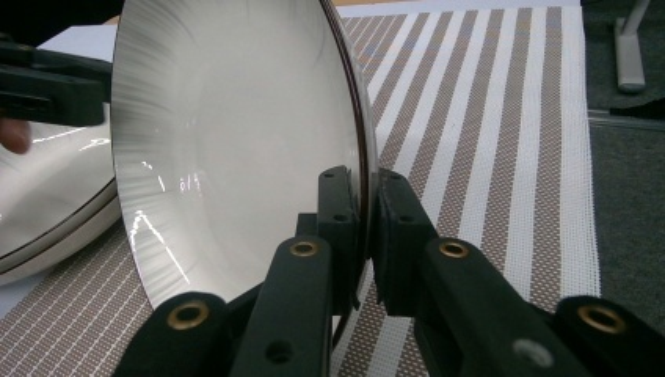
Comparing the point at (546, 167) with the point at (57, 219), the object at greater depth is the point at (57, 219).
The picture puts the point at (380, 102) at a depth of 10.2 inches.
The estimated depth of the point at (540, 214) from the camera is 6.7 inches.
